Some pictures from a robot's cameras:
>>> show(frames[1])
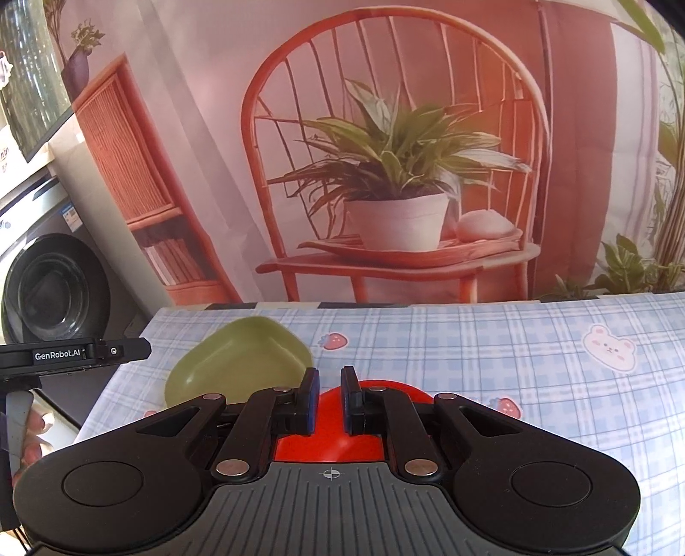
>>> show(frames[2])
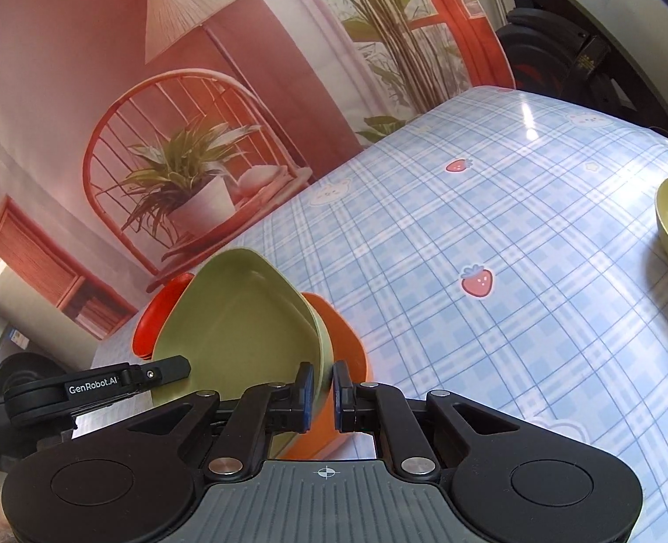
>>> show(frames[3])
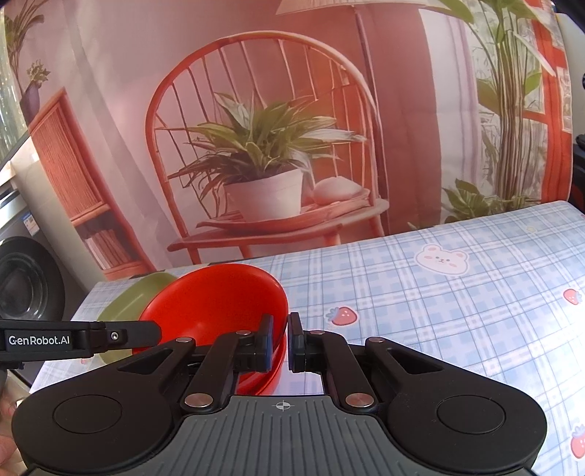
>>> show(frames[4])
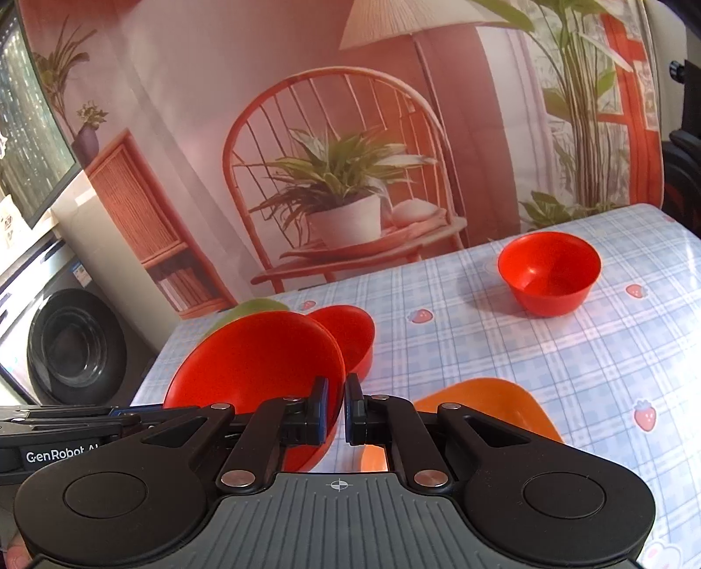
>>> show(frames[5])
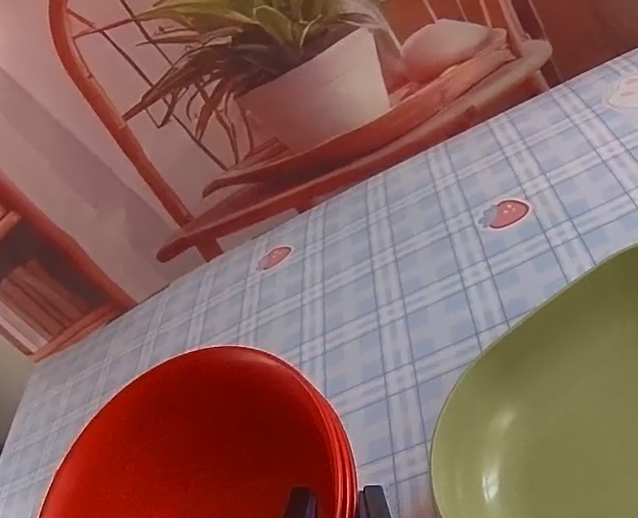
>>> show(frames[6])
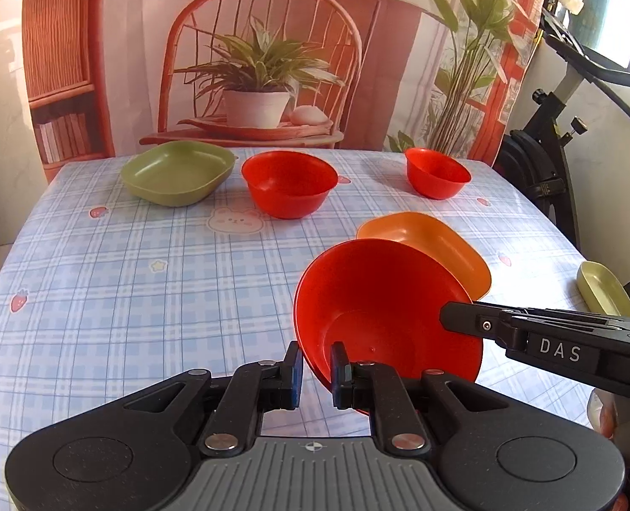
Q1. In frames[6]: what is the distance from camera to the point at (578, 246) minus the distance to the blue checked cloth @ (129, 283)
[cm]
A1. Approximately 41.3 cm

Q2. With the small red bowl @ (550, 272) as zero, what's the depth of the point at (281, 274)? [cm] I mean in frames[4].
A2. Approximately 38.3 cm

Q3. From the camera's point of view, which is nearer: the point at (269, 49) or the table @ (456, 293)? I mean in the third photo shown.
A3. The table @ (456, 293)

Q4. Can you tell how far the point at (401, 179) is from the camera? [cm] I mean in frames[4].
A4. Approximately 54.3 cm

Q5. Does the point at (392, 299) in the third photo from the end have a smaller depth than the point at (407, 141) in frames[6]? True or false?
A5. True

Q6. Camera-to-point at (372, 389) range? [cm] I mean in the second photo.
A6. Approximately 9.5 cm

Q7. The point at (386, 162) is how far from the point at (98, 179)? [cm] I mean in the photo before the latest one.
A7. Approximately 30.0 cm

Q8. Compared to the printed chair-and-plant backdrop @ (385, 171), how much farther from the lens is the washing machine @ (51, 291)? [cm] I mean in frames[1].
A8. Approximately 51.6 cm

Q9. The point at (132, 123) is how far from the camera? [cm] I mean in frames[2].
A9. Approximately 47.5 cm

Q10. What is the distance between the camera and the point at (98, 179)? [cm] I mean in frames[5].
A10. Approximately 64.7 cm

